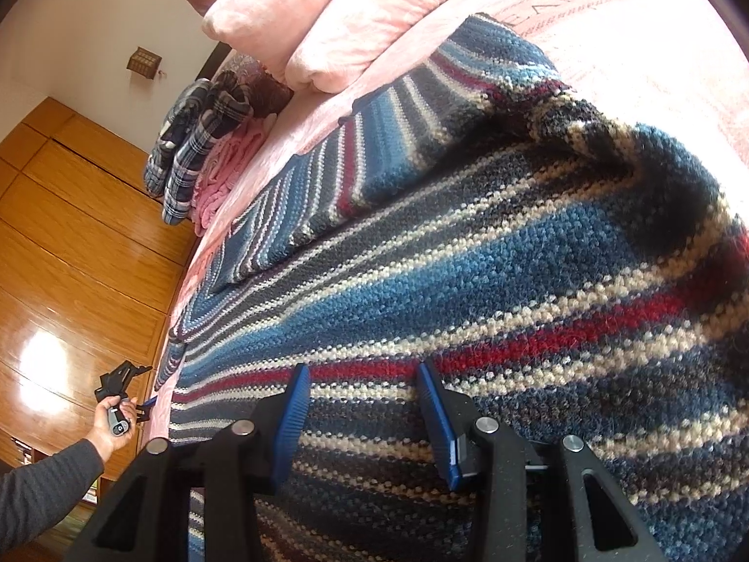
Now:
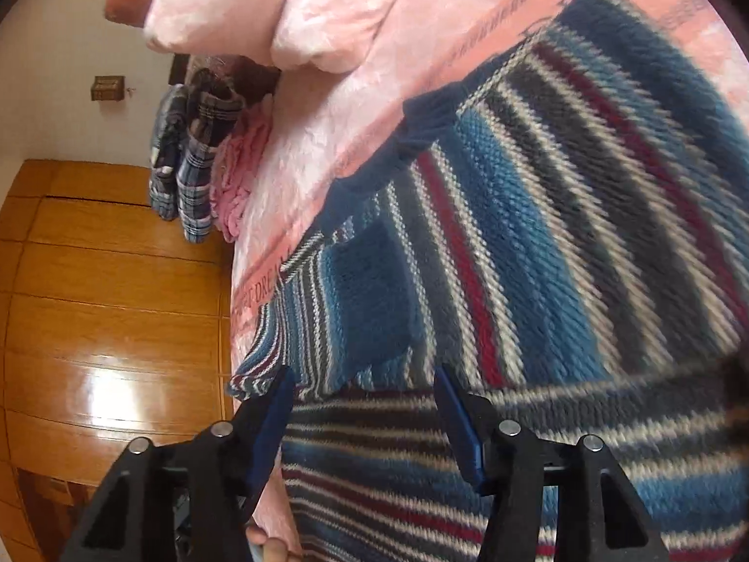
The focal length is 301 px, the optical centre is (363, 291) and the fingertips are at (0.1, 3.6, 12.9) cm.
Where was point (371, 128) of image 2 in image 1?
[332, 123]
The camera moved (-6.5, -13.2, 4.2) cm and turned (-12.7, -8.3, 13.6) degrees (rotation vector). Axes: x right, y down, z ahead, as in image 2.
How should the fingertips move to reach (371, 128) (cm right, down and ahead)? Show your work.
In image 1: (332, 123)
Lens distortion: too large to triangulate
Depth by eye ~ 27.9 cm
Right of the camera ~ 0.8 cm
Down from the camera ~ -16.9 cm
From the fingertips = (right, down, depth) - fingertips = (0.8, -16.9, 27.9) - (0.1, 3.6, 12.9) = (0.7, -20.5, 15.0) cm
Would closing now pinch that exact spot? no
